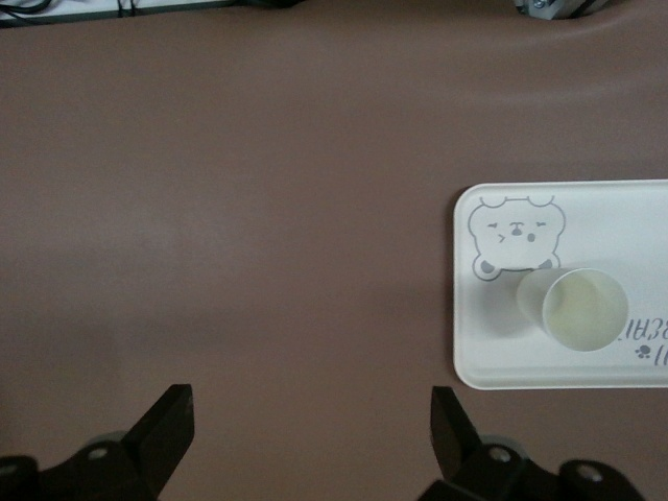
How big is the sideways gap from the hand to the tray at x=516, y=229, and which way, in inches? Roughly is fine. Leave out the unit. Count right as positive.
+8

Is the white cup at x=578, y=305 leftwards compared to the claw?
no

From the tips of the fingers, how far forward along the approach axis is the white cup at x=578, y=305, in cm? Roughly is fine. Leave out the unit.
26

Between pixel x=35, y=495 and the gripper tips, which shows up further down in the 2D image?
pixel x=35, y=495

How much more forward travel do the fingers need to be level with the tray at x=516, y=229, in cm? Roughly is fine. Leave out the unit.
27

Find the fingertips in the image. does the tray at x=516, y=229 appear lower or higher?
higher

